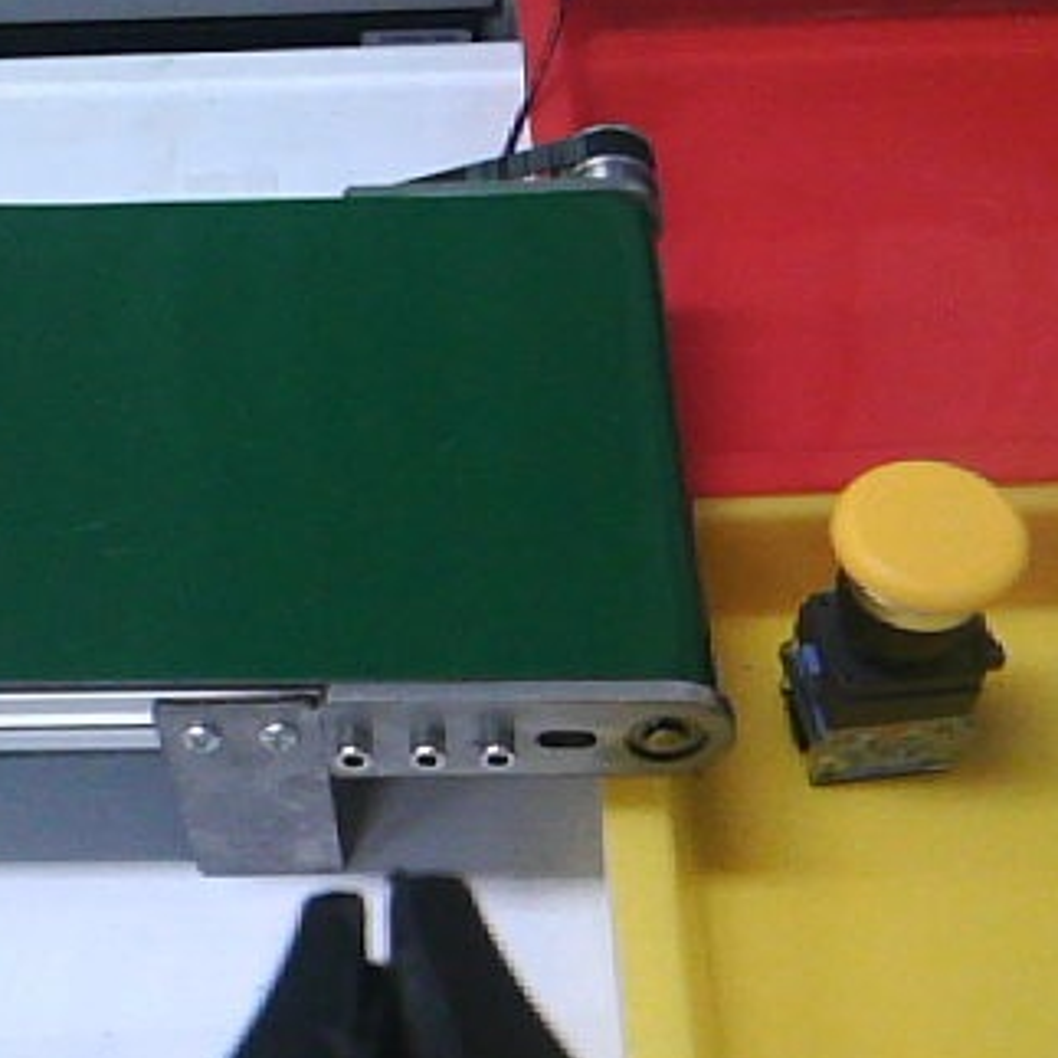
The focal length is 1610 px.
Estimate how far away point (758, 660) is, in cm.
39.7
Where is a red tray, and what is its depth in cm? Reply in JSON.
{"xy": [1049, 185], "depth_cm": 50.3}
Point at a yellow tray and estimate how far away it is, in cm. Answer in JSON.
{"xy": [1033, 1043], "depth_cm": 33.3}
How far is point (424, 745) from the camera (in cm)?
31.8
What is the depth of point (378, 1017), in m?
0.09
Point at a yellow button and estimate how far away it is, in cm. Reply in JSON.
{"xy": [925, 535], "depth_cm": 32.1}
